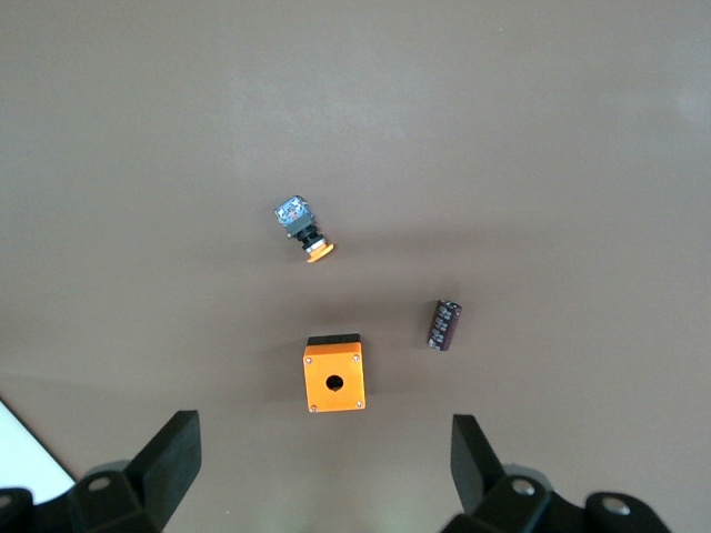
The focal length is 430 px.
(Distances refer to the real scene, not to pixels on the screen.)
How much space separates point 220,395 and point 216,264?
0.19 meters

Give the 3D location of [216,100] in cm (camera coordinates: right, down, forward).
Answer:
(-17.1, -20.2, 51.3)

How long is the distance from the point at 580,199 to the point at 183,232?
511 millimetres

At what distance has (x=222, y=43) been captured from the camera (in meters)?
0.50

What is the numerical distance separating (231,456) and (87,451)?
21.1cm

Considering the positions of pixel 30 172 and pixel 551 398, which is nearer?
pixel 30 172

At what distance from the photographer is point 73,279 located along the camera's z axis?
563 mm

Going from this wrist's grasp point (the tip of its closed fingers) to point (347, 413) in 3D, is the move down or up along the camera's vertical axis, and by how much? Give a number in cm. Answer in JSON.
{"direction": "down", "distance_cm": 14.9}

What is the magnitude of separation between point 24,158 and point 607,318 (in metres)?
0.78

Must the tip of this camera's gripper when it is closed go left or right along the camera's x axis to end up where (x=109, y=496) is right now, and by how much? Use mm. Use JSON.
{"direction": "left", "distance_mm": 49}

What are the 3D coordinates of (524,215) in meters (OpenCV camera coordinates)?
(0.215, -0.067, 0.553)

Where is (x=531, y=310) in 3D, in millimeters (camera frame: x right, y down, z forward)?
(236, 57, 583)

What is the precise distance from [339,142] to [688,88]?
0.43 meters

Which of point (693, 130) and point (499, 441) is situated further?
point (499, 441)

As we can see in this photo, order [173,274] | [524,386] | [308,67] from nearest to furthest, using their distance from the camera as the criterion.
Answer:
[308,67] < [173,274] < [524,386]

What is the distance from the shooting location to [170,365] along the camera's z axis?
595 millimetres

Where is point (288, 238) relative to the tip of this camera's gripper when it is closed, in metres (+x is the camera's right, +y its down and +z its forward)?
(-0.079, -0.098, 0.390)

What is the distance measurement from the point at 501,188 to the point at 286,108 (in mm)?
285

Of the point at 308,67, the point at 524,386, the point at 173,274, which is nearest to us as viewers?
the point at 308,67

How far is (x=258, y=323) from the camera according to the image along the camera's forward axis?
581mm

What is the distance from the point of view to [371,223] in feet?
1.81

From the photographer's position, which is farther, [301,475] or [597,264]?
[301,475]

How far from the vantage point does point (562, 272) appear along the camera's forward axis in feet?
1.88

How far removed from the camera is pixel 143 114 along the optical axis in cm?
51.6

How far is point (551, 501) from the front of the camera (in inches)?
4.01

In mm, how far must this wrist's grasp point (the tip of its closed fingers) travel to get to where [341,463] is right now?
526

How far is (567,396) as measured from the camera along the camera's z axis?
616 mm
